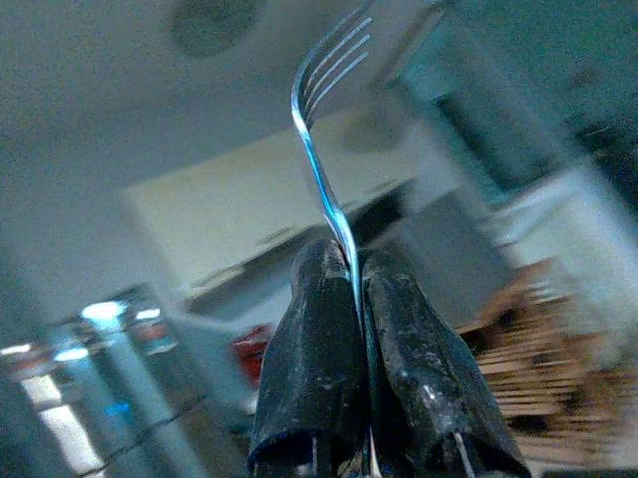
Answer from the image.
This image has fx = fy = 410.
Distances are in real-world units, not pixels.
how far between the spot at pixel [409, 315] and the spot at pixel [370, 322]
0.7 centimeters
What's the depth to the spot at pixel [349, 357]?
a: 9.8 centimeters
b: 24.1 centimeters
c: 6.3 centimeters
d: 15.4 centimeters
c: 6.3 centimeters
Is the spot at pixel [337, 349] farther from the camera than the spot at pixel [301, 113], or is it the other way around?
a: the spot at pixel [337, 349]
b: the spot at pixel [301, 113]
b: the spot at pixel [301, 113]
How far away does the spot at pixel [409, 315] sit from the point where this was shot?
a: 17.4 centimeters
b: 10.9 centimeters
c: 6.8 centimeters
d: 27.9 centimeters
c: 6.8 centimeters
